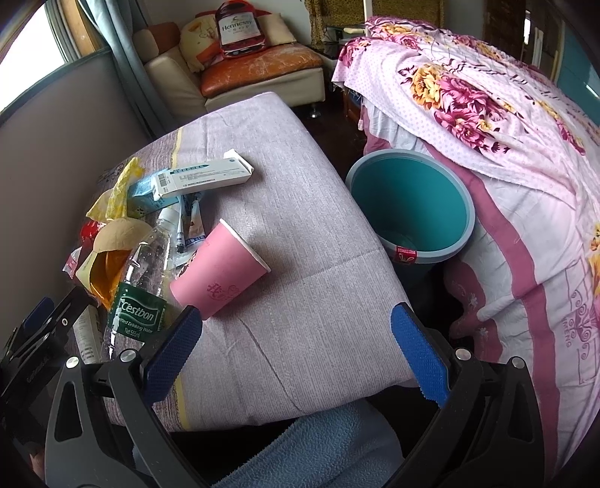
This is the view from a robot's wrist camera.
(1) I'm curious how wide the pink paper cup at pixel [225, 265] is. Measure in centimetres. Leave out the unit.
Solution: 5.4
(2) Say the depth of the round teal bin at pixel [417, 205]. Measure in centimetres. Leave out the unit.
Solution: 45.6
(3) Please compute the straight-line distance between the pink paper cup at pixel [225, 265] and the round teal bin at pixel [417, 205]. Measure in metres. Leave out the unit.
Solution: 0.433
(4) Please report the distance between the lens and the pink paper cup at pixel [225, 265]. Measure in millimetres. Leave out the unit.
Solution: 195
